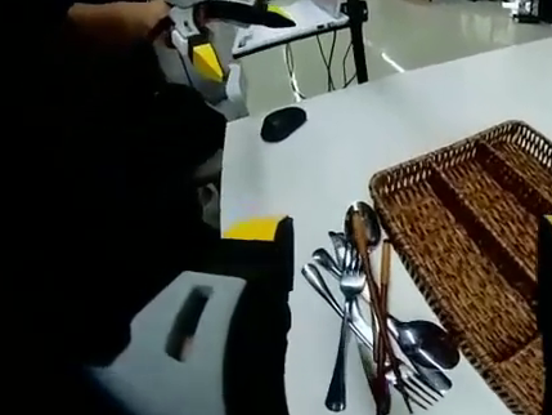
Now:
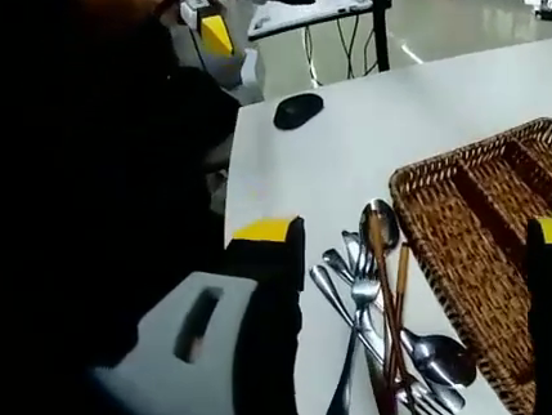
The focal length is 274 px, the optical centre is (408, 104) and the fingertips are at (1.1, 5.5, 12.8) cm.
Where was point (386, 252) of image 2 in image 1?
[370, 249]
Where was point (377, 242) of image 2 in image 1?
[361, 240]
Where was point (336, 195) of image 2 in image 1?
[320, 200]
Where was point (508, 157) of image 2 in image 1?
[480, 159]
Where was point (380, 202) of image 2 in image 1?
[361, 204]
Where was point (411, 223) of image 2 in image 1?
[389, 220]
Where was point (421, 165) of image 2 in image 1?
[397, 169]
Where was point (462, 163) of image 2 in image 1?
[435, 165]
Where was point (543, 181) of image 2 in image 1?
[512, 178]
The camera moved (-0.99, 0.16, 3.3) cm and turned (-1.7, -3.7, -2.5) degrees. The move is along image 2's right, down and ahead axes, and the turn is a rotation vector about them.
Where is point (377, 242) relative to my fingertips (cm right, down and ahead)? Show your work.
In image 1: (361, 240)
Lens distortion: too large to triangulate
Depth by eye ~ 24.5 cm
Right of the camera ~ -3.0 cm
Down from the camera ~ 13.7 cm
Offset = (right, down, depth) - fingertips = (-3.0, 13.7, 24.5) - (1.1, 5.5, 12.8) = (-4.1, 8.2, 11.7) cm
Would the fingertips close on that exact spot? no
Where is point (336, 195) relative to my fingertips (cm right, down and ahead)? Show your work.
In image 1: (320, 200)
Lens distortion: small
Without the rotation = (320, 200) rotated by (1.7, 3.7, 2.5) degrees = (336, 186)
Shift in y = 186 - 195 = -9 px, too small to triangulate
Depth by eye ~ 33.0 cm
Right of the camera ~ -9.3 cm
Down from the camera ~ 11.6 cm
Offset = (right, down, depth) - fingertips = (-9.3, 11.6, 33.0) - (1.1, 5.5, 12.8) = (-10.4, 6.1, 20.2) cm
Would the fingertips close on that exact spot? no
